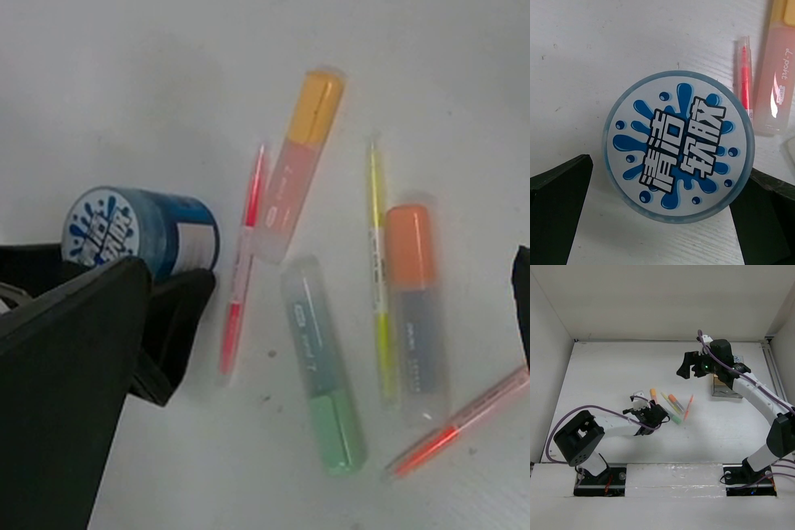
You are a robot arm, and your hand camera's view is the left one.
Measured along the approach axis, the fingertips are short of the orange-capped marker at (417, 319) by 82 mm.
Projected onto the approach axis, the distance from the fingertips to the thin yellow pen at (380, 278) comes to 109 mm.
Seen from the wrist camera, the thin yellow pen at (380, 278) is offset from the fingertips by 22 mm to the right.
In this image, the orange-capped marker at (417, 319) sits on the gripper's right.
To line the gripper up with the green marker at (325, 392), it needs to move 9 mm to the left.
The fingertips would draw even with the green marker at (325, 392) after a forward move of 60 mm.
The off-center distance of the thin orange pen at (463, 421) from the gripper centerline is 63 mm to the right.
